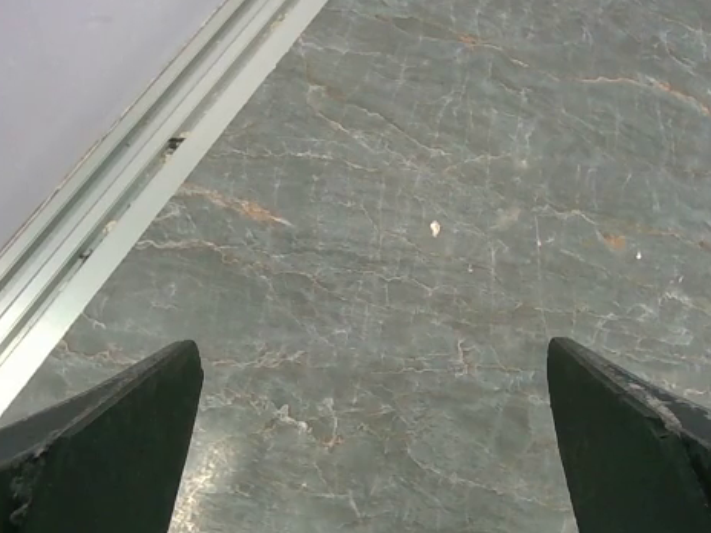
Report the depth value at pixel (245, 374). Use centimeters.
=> Roughly 33.6 centimeters.
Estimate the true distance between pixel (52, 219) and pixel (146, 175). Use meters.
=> That's roughly 0.060 meters.
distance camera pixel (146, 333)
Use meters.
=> Pixel (146, 333) sits about 0.337 meters away.
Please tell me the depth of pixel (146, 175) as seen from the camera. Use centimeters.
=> 37.9 centimeters.
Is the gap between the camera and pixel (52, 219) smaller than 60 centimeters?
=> yes
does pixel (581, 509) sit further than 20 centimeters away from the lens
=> no
